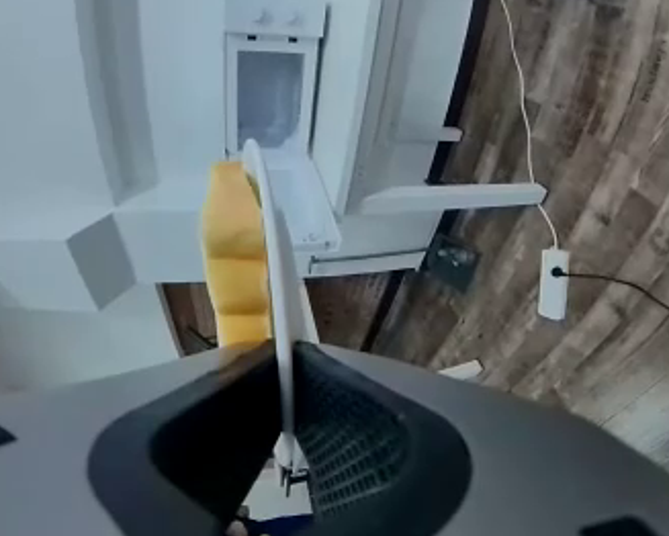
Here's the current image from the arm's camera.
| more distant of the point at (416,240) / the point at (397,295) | point at (397,295) |
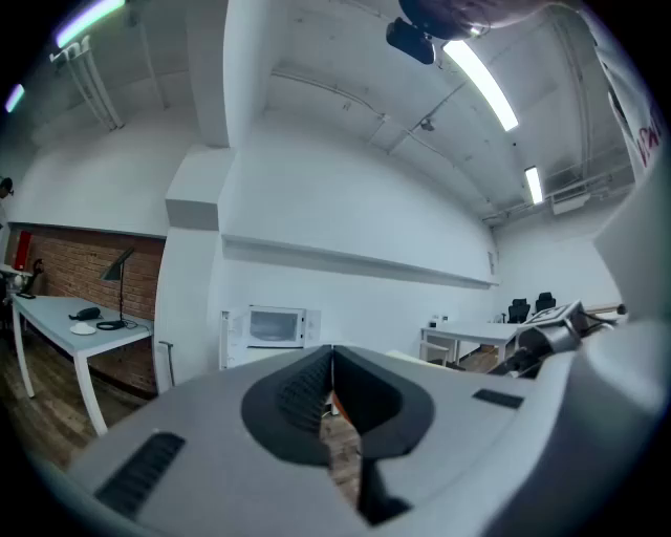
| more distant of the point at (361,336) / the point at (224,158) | point at (361,336) |
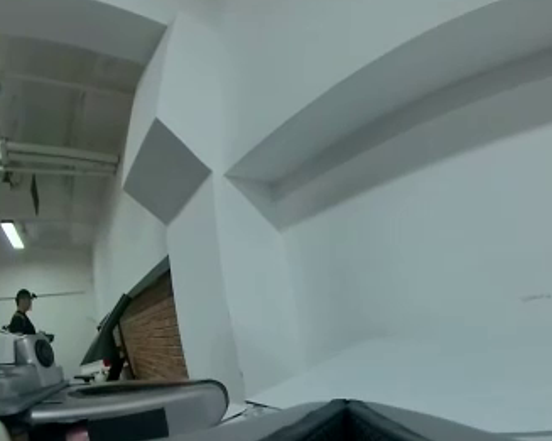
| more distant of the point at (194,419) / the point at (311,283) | point at (311,283) |
